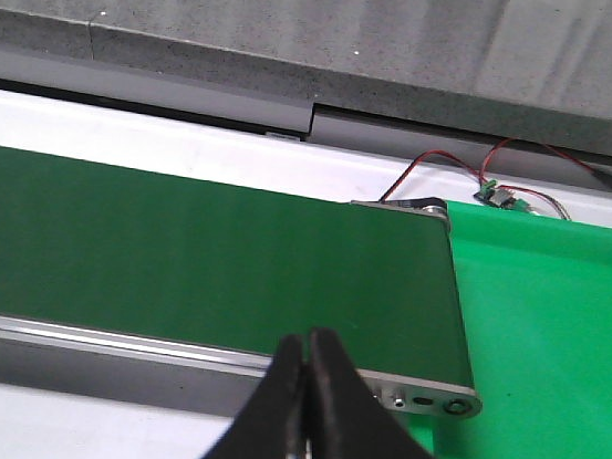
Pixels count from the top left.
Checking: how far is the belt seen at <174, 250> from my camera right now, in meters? 0.355 meters
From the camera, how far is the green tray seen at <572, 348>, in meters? 0.425 meters
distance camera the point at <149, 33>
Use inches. 20.6 inches
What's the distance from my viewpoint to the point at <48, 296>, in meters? 0.314 meters
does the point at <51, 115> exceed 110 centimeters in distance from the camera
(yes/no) no
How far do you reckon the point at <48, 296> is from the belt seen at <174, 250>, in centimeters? 7.8 centimeters
